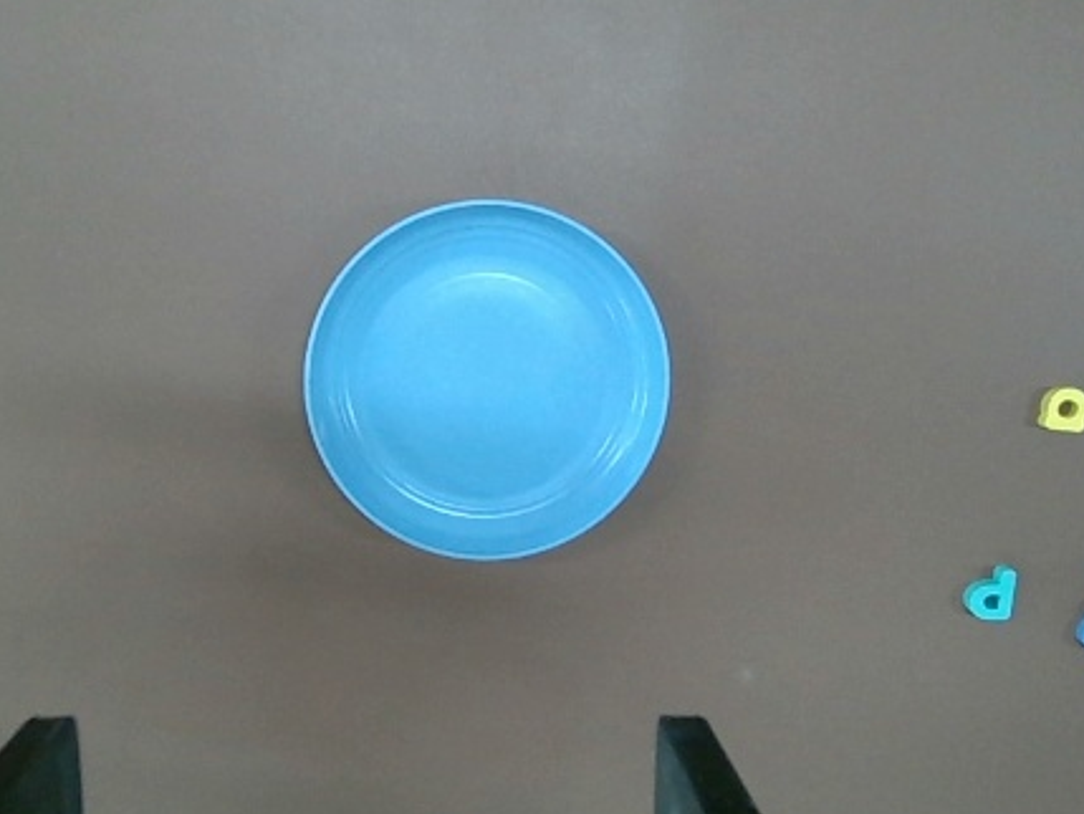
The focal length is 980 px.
(1) For my lab report, what is the width of the blue plate at <488, 367> in centimetres?
Solution: 19.7 centimeters
